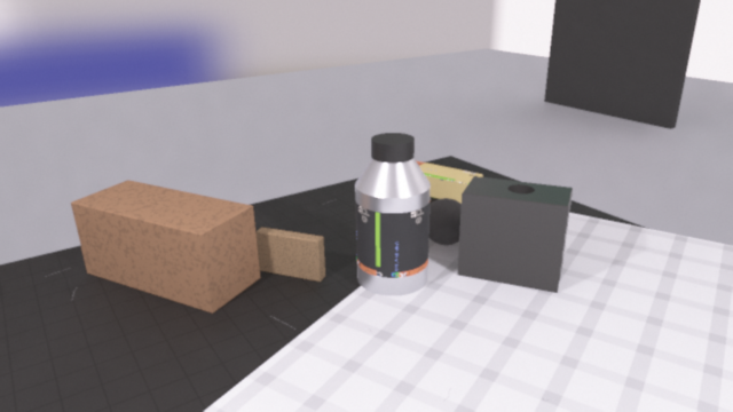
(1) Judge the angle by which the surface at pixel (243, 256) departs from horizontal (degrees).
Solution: 90 deg.
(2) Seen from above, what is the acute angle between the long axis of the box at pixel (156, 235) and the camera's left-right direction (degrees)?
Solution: 27 deg.
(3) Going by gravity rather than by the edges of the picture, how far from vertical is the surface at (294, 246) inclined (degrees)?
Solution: 0 deg.
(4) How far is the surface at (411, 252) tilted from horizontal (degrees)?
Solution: 90 deg.
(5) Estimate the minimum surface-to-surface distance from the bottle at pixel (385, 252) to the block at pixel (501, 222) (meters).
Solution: 0.023 m.
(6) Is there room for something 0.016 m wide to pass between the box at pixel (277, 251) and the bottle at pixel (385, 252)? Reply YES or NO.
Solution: YES.
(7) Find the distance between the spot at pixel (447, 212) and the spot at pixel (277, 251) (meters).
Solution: 0.139 m.
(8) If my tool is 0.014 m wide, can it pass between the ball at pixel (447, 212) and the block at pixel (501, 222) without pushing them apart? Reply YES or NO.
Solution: NO.
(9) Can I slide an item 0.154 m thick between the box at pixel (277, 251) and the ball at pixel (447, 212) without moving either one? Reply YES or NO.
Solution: NO.
